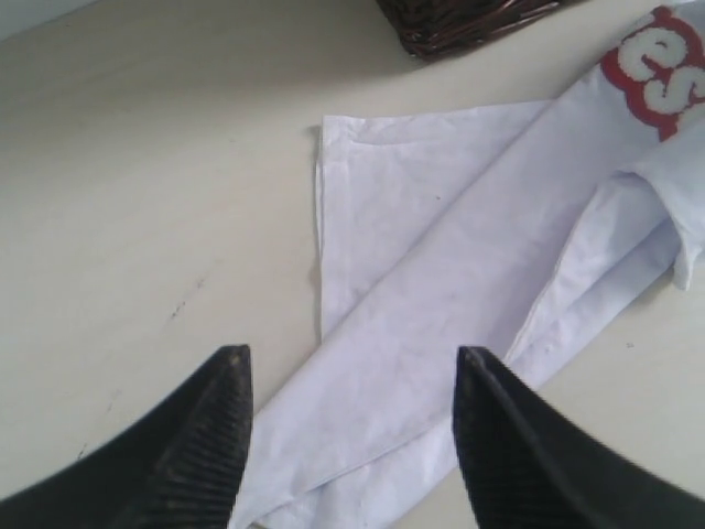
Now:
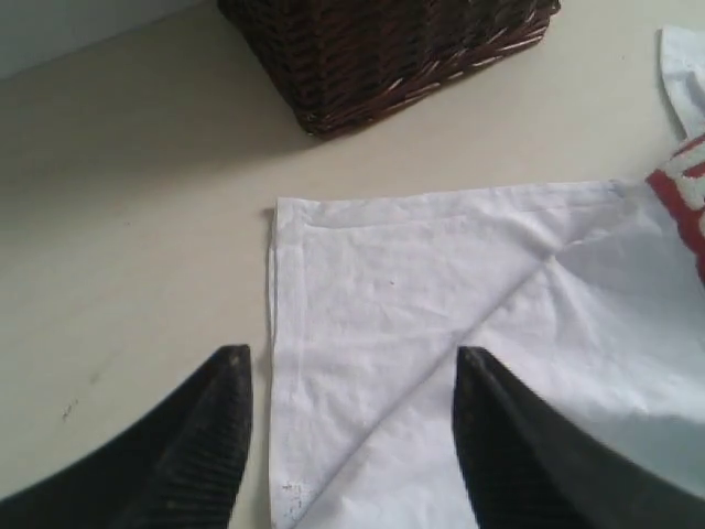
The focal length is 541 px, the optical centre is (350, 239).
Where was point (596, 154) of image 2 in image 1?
out of view
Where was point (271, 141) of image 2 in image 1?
[372, 63]
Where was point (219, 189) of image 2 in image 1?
[319, 110]
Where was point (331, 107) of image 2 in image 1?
[439, 25]
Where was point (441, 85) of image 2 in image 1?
[560, 5]
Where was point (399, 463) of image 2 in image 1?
hidden
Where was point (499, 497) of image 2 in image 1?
on the gripper
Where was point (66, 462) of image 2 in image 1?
[174, 356]
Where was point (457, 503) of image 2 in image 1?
hidden
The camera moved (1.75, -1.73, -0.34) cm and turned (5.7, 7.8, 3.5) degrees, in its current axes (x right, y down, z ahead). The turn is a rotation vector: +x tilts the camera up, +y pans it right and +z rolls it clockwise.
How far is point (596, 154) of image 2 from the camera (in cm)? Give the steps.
Match in image 1: out of view, so can't triangulate
Estimated depth: about 47.5 cm
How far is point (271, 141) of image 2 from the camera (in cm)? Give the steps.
Match in image 1: (372, 63)
Lens distortion: small
Without the rotation = (372, 63) rotated by (-5.7, -7.8, -3.5) degrees = (290, 121)
Disparity in y = 121 - 141 = -20 px
Pixels from centre = 121 - 239 = -118 px
Depth = (focal length * move down - pixels from centre * move ahead) / disparity = (541 * (-1.73) - (-118) * (-0.34)) / (-20) = (-935.93 - 40.12) / (-20) = -976.05 / (-20) = 48.8 cm
